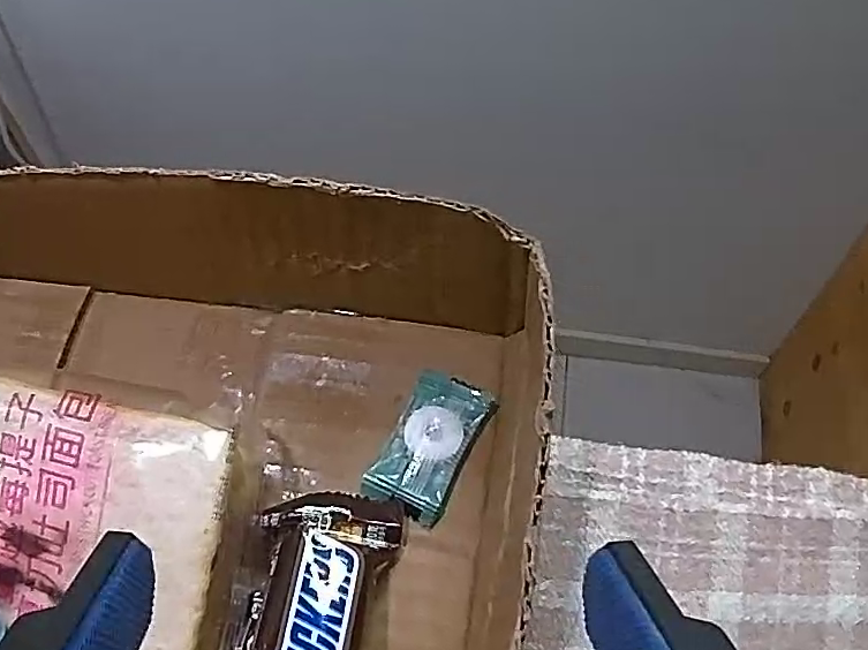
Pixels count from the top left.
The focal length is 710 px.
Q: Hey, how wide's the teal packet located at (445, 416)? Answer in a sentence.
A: It's about 0.024 m across.
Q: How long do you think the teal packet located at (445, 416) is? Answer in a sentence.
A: It's about 0.043 m long.
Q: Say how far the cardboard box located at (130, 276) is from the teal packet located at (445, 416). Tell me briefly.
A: About 0.127 m.
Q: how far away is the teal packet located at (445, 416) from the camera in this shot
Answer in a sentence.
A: I'd estimate 0.222 m.
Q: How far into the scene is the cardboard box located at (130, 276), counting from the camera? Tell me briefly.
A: Close to 0.254 m.
